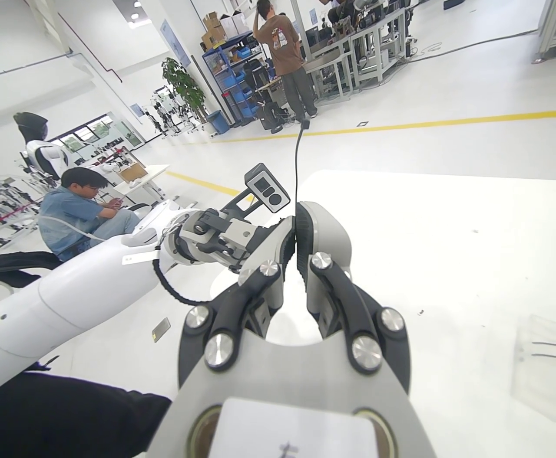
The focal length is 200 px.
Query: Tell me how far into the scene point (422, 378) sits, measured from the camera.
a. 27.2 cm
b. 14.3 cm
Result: a
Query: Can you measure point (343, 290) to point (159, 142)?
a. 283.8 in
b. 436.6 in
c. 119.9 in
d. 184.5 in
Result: a
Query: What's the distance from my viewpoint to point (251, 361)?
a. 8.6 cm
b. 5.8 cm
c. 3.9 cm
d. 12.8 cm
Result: b
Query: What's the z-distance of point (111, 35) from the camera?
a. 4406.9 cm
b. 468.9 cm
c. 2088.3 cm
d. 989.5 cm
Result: b
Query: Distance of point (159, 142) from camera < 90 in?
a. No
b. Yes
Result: a
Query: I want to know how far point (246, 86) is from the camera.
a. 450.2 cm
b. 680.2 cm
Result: a
